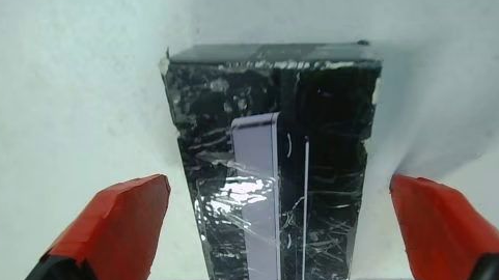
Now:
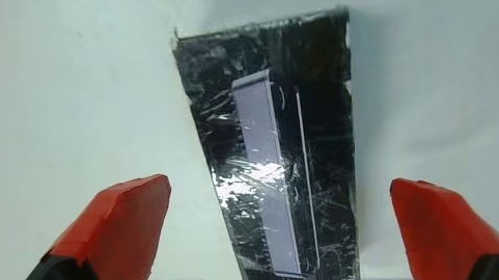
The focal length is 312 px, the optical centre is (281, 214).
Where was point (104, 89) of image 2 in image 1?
[16, 163]
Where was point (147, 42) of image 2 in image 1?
[38, 113]
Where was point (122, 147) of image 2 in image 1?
[52, 213]
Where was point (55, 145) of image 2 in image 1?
out of view
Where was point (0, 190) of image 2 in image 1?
out of view
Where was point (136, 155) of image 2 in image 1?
[66, 218]
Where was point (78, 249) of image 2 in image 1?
on the gripper
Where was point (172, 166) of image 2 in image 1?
hidden
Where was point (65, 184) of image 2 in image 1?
[15, 252]
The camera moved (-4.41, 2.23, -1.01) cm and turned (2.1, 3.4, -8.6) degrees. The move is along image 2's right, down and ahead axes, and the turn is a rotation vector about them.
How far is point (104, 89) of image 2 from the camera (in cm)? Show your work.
Match in image 1: (16, 163)
Lens distortion: small
With the camera's turn undone = (16, 163) rotated by (-2.1, -3.4, 8.6) degrees = (-5, 130)
Shift in x = -5 - 104 = -109 px
Pixels from centre = -5 - 281 = -286 px
Depth = (focal length · move right - pixels from centre · move ahead) / shift = (312 · (-4.41) - (-286) · (-1.01)) / (-109) = (-1375.92 - 288.86) / (-109) = -1664.78 / (-109) = 15.3 cm
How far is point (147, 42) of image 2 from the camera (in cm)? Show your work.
Match in image 1: (38, 113)
Lens distortion: small
With the camera's turn undone = (38, 113) rotated by (-2.1, -3.4, 8.6) degrees = (29, 83)
Shift in x = 29 - 147 = -118 px
Pixels from centre = 29 - 281 = -252 px
Depth = (focal length · move right - pixels from centre · move ahead) / shift = (312 · (-4.41) - (-252) · (-1.01)) / (-118) = (-1375.92 - 254.52) / (-118) = -1630.44 / (-118) = 13.8 cm
